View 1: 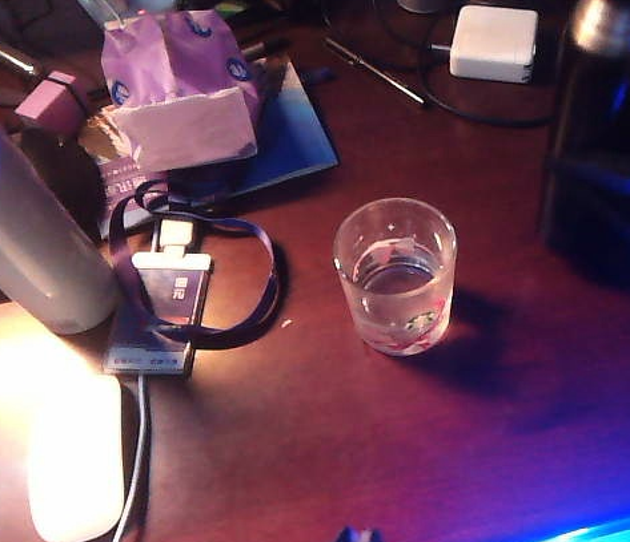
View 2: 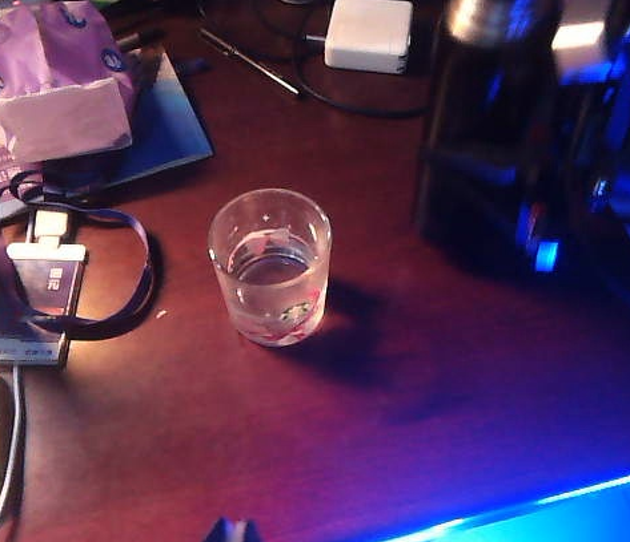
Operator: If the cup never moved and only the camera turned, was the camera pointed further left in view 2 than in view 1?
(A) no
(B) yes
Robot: A
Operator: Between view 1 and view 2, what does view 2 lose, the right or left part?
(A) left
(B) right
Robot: A
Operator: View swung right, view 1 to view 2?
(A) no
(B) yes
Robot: B
